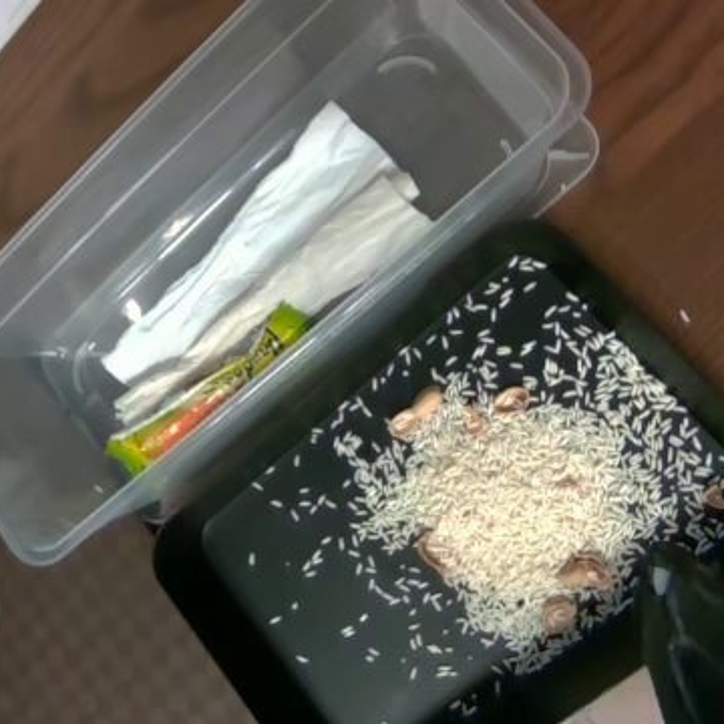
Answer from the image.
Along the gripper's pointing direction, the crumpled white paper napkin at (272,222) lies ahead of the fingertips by 28.6 cm.
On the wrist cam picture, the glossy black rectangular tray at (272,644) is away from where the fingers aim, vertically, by 22.7 cm down.
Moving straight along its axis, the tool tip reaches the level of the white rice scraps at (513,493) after 20.0 cm.
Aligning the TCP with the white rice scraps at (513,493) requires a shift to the right.
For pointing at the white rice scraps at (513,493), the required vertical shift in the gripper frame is down.
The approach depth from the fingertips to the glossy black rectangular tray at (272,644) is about 19.5 cm.
